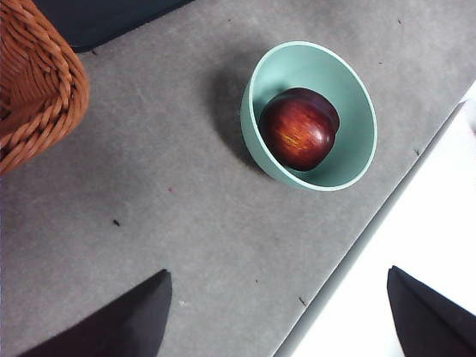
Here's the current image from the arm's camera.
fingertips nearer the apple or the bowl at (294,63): The apple.
